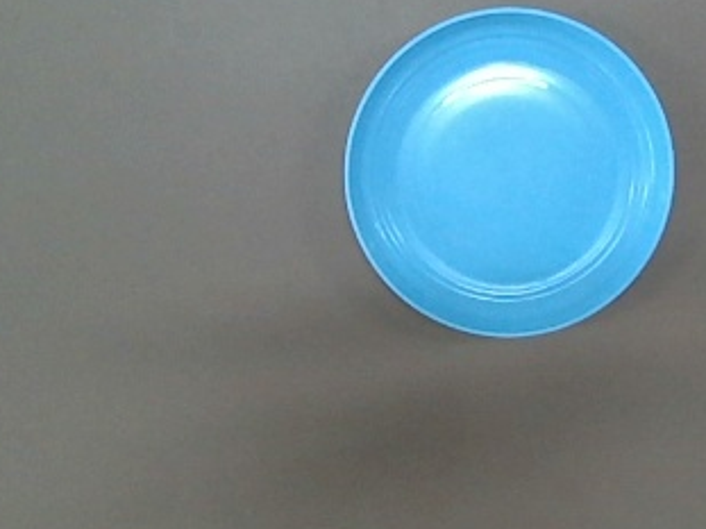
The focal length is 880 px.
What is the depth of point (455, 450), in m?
0.575
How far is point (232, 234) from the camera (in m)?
0.547
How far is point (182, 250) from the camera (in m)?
0.547
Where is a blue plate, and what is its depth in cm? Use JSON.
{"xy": [511, 164], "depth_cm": 54.5}
